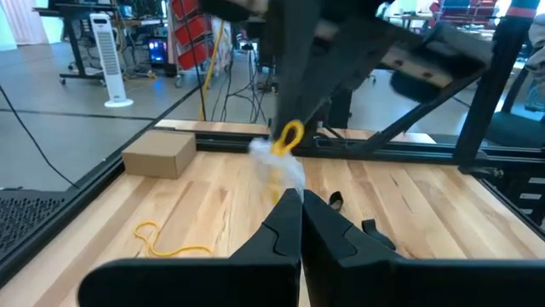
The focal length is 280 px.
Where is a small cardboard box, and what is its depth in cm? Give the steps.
Pixel: (159, 154)
Edge pixels: (124, 150), (193, 157)
Span in the image = √((193 - 124)² + (157 - 150)²) = 69 px
Real span ≈ 13.0 cm
Depth = focal length · real span / span in the image = 280 · 13.0 / 69 = 52.8 cm
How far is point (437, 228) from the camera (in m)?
0.435
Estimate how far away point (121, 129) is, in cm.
260.3
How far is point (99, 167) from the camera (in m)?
1.968
